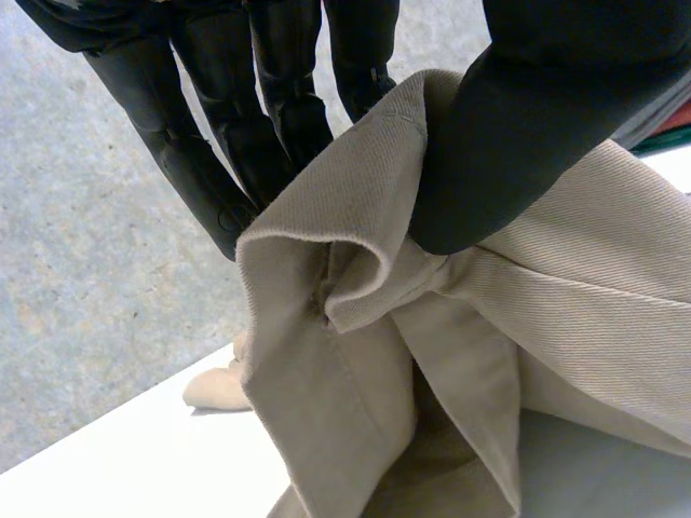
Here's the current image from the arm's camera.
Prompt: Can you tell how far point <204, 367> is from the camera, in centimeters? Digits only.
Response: 57.8

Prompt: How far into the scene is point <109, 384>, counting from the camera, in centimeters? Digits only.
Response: 56.3

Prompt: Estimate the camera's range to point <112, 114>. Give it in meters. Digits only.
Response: 0.571

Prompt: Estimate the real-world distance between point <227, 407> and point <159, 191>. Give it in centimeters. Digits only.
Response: 33.2

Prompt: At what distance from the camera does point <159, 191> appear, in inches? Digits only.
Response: 23.4

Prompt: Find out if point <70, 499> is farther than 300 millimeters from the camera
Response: yes

